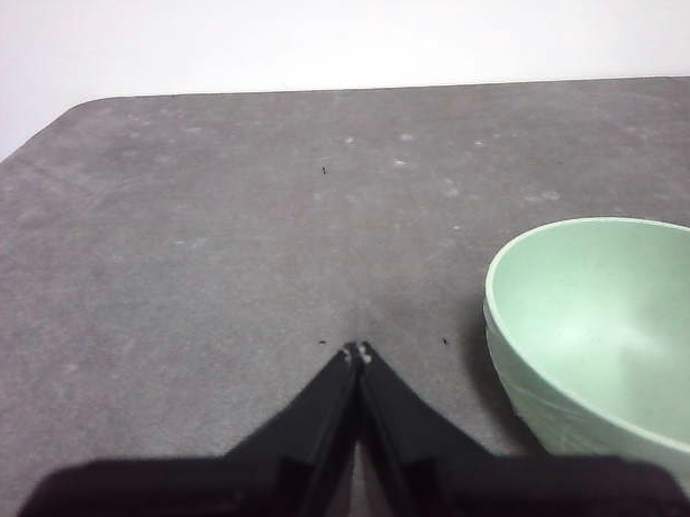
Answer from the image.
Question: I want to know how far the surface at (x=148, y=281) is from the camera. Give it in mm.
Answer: 362mm

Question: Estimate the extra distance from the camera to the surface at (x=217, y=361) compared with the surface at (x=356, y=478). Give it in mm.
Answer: 64mm

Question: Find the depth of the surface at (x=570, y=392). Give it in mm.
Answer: 174mm

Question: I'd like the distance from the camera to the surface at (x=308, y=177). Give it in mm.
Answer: 499mm

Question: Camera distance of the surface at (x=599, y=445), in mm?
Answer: 172mm

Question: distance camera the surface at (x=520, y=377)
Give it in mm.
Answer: 194mm

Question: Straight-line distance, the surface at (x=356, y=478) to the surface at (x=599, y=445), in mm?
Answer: 106mm

